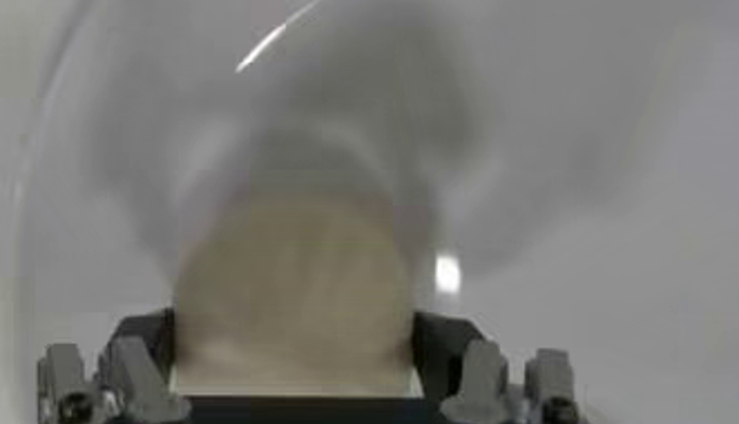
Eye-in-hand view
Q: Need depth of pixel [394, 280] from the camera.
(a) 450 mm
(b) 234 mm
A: b
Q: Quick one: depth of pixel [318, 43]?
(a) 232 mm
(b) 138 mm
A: a
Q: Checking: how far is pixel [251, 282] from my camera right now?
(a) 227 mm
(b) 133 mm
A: a
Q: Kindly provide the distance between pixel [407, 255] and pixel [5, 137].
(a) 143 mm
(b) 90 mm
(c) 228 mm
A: a
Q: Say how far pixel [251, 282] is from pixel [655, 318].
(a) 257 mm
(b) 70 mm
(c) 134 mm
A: c
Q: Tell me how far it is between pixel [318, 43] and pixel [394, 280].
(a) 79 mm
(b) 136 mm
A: a
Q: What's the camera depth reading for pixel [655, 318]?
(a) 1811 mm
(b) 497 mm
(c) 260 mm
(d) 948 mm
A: c
